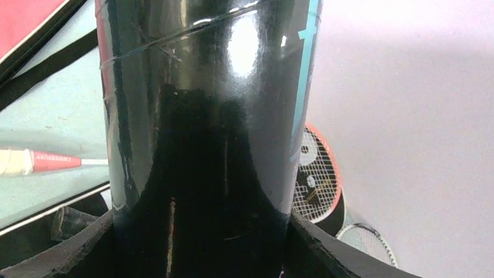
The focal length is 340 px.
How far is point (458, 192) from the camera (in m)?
0.568
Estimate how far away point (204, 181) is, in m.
0.092
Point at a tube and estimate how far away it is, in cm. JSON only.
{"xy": [206, 45], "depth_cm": 7.8}
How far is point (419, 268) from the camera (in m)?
0.649
